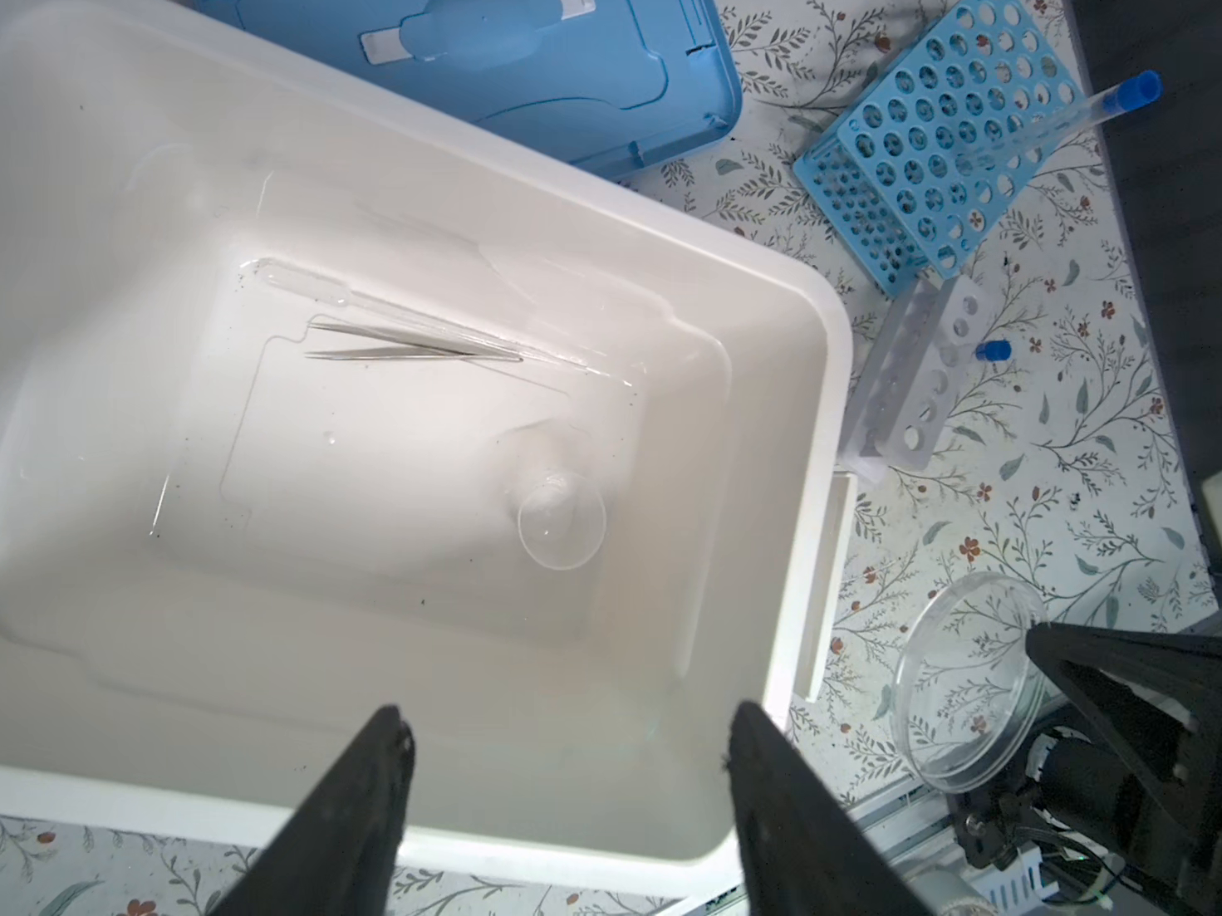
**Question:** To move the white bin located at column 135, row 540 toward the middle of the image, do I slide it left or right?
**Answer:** right

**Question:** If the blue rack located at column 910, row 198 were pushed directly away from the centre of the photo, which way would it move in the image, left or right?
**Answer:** right

